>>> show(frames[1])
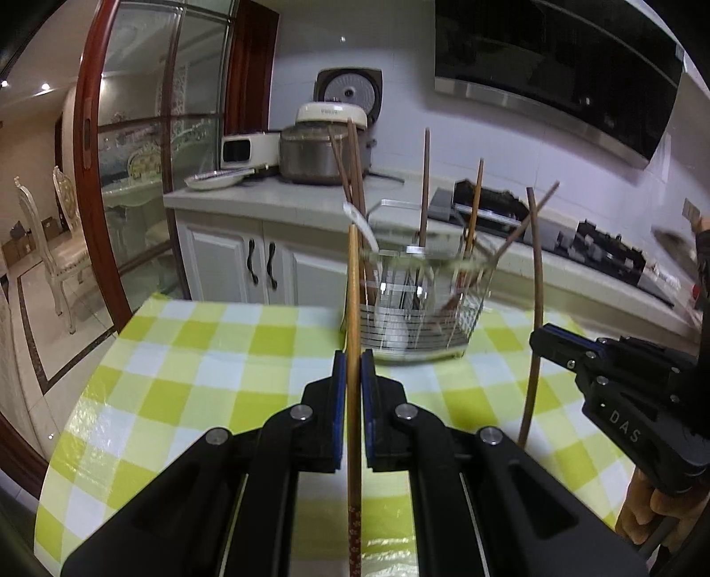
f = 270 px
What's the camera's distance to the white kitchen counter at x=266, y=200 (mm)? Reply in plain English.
Approximately 587 mm.
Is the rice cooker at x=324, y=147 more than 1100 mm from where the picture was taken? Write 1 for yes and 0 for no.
0
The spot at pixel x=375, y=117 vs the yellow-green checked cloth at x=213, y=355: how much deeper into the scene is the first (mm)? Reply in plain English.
Close to 561 mm.
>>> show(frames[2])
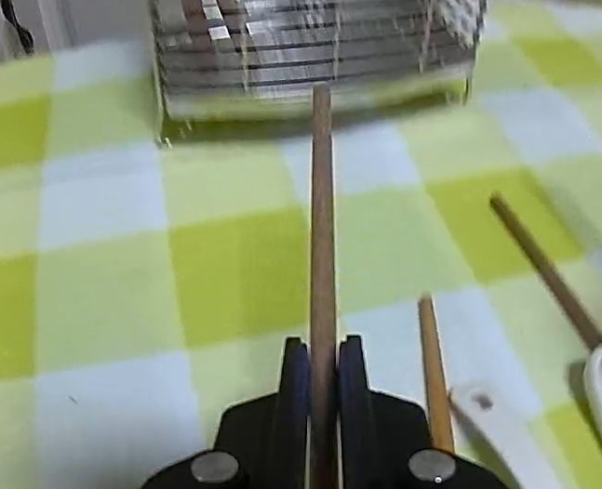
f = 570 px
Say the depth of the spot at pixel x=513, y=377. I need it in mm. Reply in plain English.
I'd estimate 191 mm.
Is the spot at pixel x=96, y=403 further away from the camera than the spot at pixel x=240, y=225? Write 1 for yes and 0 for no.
0
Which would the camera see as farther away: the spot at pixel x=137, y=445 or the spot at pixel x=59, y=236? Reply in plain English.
The spot at pixel x=59, y=236.
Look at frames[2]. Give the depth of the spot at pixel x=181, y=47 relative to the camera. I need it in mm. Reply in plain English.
About 224 mm.
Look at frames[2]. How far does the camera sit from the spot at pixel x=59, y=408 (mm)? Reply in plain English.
180 mm or so.
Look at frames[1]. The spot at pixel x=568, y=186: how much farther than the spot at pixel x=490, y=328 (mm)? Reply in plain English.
Looks like 358 mm.
